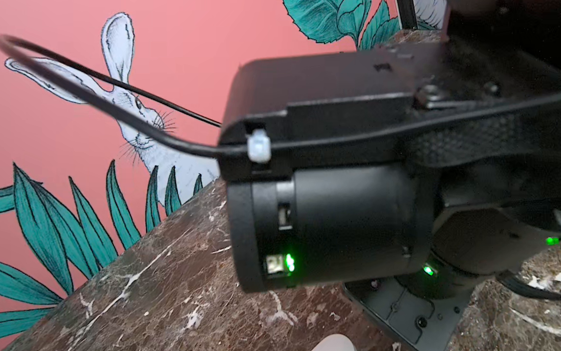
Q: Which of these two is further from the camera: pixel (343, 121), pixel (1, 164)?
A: pixel (1, 164)
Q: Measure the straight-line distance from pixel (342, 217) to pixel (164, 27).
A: about 59.9 cm
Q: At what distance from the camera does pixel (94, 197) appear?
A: about 61.2 cm
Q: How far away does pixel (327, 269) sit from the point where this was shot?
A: about 9.1 cm
